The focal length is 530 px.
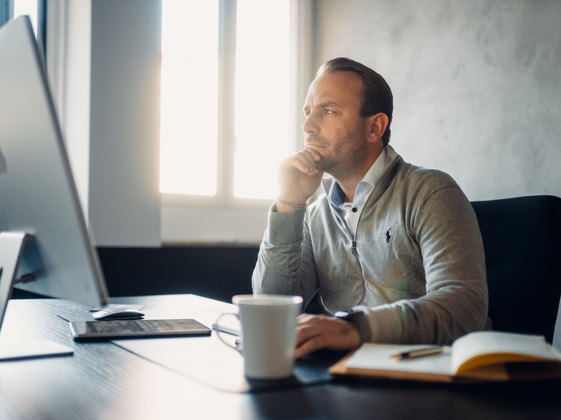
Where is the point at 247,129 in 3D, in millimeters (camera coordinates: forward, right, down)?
(3529, -217, -537)

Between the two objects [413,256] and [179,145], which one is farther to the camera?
[179,145]

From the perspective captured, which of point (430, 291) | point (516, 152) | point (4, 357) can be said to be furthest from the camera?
point (516, 152)

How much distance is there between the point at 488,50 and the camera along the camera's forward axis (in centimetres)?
257

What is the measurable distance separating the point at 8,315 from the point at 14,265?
0.55 metres

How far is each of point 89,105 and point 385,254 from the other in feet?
5.65

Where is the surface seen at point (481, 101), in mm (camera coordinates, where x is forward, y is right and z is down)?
(2598, 980, -530)

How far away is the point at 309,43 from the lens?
12.3 feet

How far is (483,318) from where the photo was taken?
3.38 ft

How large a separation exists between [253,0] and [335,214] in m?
2.48

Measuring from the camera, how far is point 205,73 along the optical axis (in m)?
3.34

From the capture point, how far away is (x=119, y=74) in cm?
260

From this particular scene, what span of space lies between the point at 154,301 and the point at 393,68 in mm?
2148

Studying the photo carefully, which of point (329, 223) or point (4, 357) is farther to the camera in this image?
point (329, 223)

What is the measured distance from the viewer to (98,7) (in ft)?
8.31

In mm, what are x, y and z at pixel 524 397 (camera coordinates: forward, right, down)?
(600, 275, 212)

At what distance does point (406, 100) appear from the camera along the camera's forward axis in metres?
3.02

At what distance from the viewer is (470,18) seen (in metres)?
2.67

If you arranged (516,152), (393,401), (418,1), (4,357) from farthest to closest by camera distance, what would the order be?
(418,1)
(516,152)
(4,357)
(393,401)

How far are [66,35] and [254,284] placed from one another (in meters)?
1.95

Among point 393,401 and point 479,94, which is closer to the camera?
point 393,401

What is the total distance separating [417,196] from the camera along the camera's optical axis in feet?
4.51

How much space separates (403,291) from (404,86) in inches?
74.8
